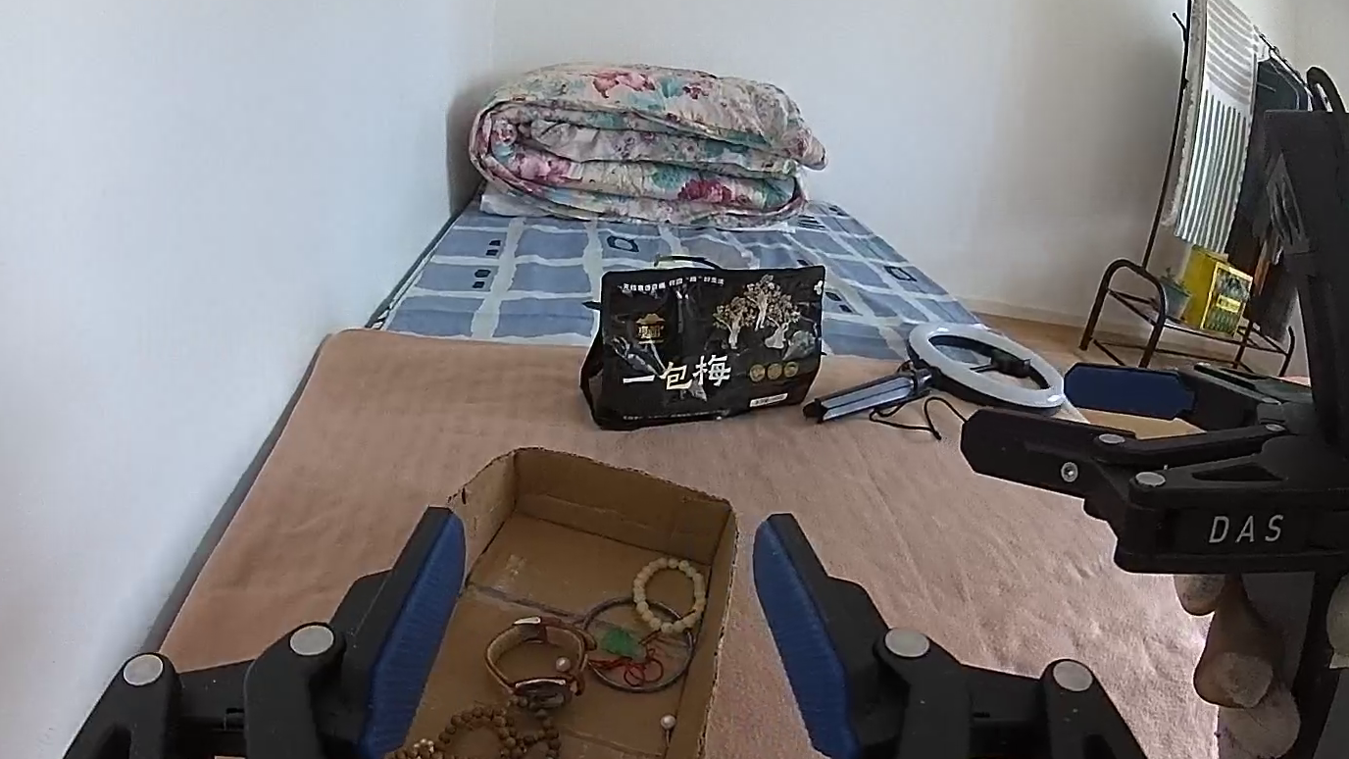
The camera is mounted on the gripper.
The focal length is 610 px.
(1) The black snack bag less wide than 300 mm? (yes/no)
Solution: yes
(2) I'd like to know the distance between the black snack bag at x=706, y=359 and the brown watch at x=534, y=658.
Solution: 328 mm
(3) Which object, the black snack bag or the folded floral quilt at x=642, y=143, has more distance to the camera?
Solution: the folded floral quilt
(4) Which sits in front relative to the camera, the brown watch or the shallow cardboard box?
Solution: the brown watch
